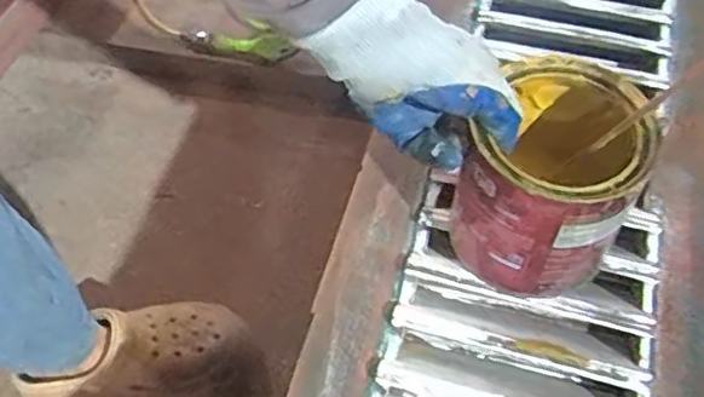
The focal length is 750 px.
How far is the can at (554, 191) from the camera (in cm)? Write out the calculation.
Edges: (605, 67), (486, 283)
Physical span ~ 16.5 cm
Span in the image = sqrt((605 - 486)**2 + (283 - 67)**2) = 247 px
Distance from the camera = focal length * physical span / span in the image = 750 * 16.5 / 247 = 50.1 cm
